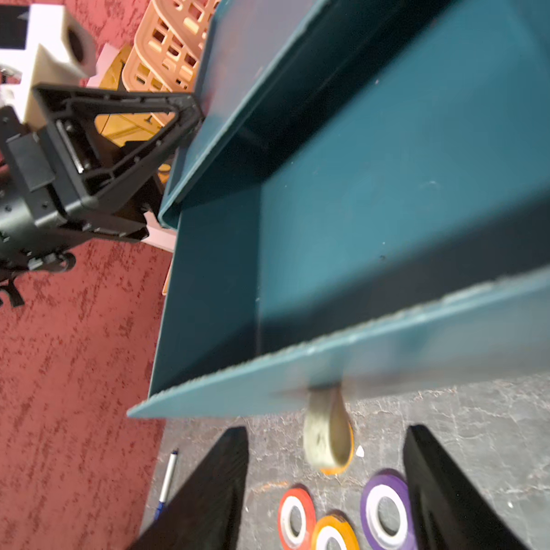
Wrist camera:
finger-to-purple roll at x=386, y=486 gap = 207 mm
